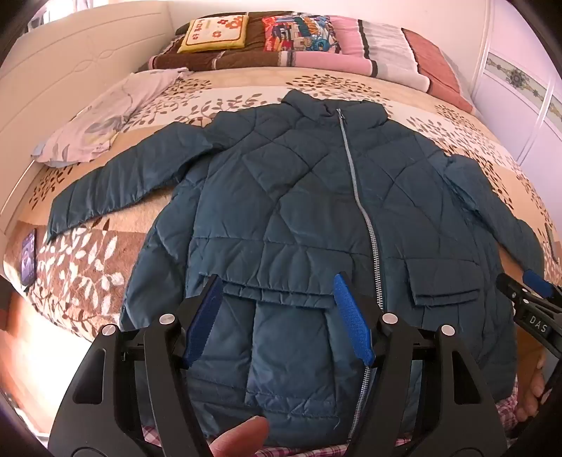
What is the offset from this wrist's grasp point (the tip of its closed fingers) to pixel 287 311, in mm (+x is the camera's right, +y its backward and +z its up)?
(9, -50, -43)

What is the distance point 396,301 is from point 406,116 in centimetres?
58.3

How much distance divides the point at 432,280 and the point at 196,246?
262 millimetres

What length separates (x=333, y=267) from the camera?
19.1 centimetres

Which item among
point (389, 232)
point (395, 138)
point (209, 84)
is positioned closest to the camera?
point (389, 232)

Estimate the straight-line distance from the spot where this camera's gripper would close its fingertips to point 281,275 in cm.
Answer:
5.9

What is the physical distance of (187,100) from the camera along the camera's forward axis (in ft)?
1.777

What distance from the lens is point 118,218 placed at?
27.4 cm

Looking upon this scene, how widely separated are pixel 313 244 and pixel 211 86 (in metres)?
0.692

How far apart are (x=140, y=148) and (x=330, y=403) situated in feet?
1.597

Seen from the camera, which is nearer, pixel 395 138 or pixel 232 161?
pixel 232 161

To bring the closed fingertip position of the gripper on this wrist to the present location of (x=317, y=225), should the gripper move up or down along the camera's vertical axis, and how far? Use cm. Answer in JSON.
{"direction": "up", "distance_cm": 3.4}

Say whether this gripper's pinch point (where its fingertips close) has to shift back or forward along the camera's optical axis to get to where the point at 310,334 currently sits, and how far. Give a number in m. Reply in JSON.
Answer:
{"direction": "forward", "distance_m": 0.040}

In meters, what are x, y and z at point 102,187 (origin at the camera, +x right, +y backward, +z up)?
(-0.321, -0.290, 0.068)

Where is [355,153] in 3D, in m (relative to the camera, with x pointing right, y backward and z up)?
(0.137, -0.345, 0.124)

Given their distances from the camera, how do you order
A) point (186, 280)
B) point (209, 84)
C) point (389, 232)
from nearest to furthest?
1. point (186, 280)
2. point (389, 232)
3. point (209, 84)

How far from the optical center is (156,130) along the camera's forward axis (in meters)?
0.428

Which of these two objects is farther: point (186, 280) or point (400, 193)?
point (400, 193)

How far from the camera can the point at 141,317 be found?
6.45 inches

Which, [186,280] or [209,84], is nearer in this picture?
[186,280]

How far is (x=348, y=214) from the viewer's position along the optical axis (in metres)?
0.240

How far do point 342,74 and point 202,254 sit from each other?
2.966 ft

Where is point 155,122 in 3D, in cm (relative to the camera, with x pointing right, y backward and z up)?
(-32.5, -45.7, 27.2)

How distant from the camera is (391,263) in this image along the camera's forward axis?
0.668ft

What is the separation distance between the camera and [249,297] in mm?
183

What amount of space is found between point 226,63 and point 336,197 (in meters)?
0.899

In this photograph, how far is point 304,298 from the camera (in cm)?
17.9
